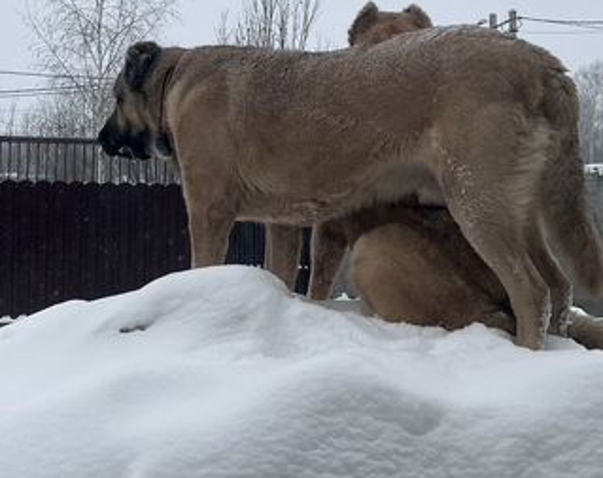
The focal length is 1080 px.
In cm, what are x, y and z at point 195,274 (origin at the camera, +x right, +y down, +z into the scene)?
(-29, 10, 298)

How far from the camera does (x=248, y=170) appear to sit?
3.64 metres

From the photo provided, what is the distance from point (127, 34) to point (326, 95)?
69.5 feet

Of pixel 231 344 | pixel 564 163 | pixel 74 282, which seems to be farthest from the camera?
pixel 74 282

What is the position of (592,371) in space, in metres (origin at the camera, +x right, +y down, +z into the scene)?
(0.58, 0.26, 2.15)

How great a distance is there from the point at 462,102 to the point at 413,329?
2.18 ft

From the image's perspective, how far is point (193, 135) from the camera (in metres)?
3.79

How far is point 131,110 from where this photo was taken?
14.0 ft

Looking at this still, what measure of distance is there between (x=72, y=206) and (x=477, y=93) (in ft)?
33.1

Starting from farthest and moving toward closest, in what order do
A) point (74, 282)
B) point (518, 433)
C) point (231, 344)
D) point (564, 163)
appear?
point (74, 282)
point (564, 163)
point (231, 344)
point (518, 433)

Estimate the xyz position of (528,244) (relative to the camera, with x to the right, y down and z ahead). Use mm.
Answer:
(679, 17, 3245)

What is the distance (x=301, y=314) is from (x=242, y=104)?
1028 millimetres

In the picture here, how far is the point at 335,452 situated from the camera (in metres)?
1.96

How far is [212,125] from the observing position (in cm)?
374

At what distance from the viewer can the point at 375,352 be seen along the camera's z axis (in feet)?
8.46

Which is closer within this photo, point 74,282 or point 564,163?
point 564,163

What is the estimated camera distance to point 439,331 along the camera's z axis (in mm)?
3129

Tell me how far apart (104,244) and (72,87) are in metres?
12.3

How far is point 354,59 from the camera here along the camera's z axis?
11.4 feet

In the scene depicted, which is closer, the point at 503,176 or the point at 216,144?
the point at 503,176

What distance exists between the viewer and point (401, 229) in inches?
134

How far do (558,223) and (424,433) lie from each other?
5.02 ft
